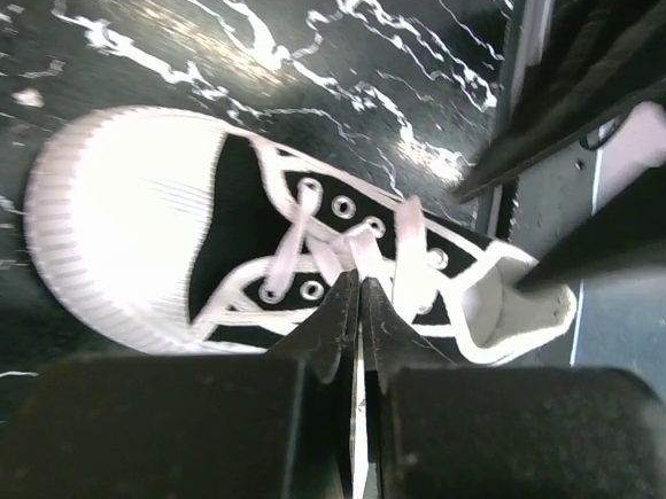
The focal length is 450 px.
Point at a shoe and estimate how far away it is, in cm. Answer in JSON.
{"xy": [187, 234], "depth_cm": 15.3}
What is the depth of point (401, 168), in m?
0.275
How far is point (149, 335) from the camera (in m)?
0.152
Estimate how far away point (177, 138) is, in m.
0.151
